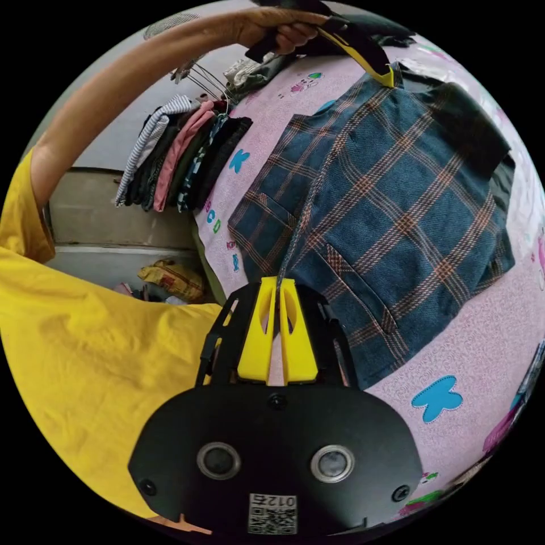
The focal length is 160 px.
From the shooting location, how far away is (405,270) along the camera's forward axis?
15.2 cm

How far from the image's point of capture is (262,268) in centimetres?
31.2

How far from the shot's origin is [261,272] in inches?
12.50

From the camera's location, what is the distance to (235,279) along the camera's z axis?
402mm

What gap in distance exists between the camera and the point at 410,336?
0.458ft
